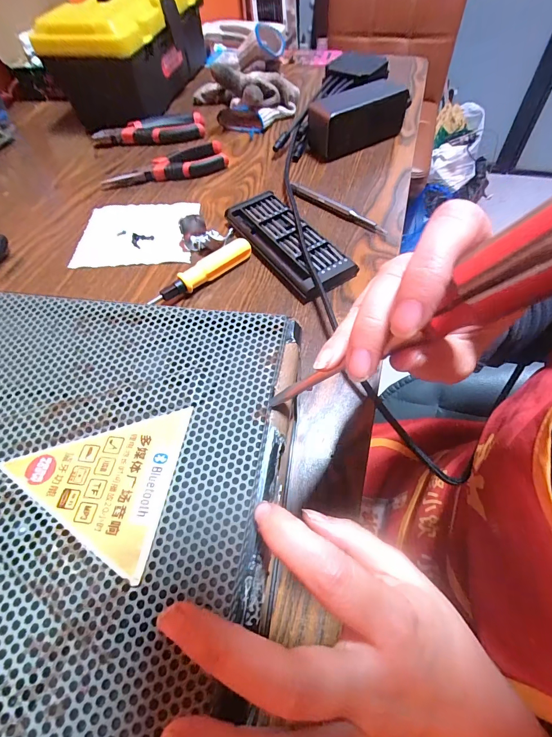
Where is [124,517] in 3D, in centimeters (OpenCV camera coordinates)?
(-6.0, 5.9, 14.2)

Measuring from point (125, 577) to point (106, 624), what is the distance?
14 mm

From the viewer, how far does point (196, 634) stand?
0.110 metres

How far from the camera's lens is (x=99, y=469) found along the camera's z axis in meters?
0.153

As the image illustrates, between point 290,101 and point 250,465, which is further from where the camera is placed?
point 290,101

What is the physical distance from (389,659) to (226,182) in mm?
484

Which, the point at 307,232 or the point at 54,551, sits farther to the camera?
the point at 307,232

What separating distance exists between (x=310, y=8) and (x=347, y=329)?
66.44 inches

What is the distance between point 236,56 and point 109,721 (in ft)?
2.310

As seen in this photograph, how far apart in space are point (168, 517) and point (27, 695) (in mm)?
63

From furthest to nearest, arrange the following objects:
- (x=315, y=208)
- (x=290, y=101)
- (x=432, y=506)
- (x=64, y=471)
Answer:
(x=290, y=101)
(x=315, y=208)
(x=432, y=506)
(x=64, y=471)

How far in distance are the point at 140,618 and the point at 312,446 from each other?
151mm

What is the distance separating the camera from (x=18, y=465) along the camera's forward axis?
15.8 cm

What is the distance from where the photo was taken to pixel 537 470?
0.503 feet

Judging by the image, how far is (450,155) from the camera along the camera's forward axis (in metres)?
1.296

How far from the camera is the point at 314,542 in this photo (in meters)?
0.126

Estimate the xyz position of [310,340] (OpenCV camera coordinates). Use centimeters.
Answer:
(3.1, -2.4, 31.0)

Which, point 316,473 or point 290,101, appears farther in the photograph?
point 290,101

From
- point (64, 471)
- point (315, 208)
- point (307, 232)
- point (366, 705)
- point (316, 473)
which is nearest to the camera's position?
point (366, 705)

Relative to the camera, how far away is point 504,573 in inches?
7.72

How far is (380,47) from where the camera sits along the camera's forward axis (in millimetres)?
1045

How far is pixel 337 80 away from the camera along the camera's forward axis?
0.492 metres

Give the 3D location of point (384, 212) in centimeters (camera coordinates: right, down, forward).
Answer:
(12.5, -17.8, 40.2)
